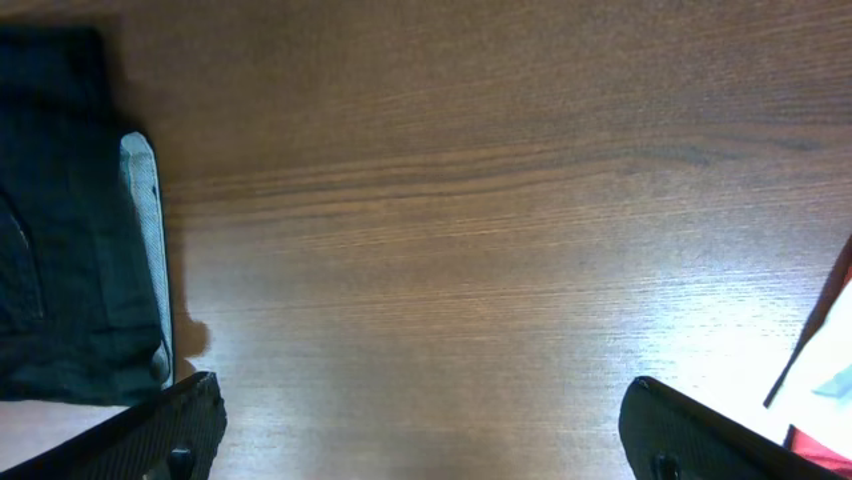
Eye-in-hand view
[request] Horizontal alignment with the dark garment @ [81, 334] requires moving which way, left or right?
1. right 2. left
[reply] 2
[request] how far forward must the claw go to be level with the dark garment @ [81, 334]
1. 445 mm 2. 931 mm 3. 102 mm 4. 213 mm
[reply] 4
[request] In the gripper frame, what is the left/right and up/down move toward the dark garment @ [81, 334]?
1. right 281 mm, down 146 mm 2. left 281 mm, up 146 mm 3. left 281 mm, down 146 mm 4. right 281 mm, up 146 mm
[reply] 3
